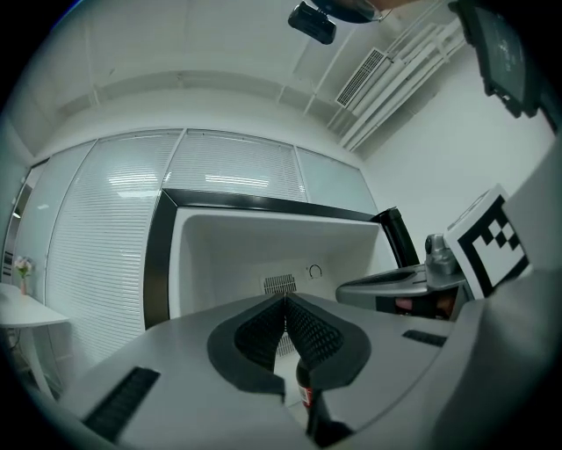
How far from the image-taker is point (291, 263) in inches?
15.31

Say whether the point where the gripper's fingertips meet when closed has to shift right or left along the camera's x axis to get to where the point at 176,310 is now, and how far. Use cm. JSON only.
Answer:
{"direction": "left", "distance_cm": 9.3}

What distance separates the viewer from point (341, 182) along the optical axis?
55.19 inches

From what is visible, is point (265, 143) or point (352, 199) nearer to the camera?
point (265, 143)

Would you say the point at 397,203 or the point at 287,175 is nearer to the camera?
the point at 287,175

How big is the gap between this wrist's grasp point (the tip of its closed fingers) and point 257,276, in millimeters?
247

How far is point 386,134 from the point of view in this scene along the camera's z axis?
1459 millimetres

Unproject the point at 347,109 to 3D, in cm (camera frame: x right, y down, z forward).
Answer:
(85.7, -154.6, 132.9)

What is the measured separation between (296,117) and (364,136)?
1046 mm

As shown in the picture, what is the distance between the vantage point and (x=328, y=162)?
4.806ft

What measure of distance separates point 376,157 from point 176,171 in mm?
2487

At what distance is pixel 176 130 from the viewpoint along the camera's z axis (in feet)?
2.872

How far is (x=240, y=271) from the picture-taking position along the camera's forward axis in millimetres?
320

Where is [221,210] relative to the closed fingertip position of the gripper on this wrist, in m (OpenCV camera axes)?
(-0.072, -0.069, 0.023)

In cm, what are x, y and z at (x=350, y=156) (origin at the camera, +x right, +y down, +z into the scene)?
(104.4, -107.0, 177.8)

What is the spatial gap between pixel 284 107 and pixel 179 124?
150.7 centimetres

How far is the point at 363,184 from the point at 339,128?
1120 millimetres

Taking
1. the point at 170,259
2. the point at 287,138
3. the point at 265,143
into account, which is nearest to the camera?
the point at 170,259

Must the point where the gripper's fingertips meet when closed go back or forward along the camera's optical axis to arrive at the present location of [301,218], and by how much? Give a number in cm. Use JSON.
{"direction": "forward", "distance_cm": 6.7}

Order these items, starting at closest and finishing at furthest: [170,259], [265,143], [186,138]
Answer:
[170,259] → [186,138] → [265,143]

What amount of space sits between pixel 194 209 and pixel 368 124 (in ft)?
7.400

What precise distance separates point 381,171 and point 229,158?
6.623ft

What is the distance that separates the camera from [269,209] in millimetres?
160

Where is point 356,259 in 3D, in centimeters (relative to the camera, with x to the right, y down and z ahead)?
(20.5, 9.6, 33.9)

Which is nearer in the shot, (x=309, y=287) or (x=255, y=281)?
(x=255, y=281)

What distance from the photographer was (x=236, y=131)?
110.2 centimetres

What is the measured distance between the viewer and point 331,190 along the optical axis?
4.185 ft
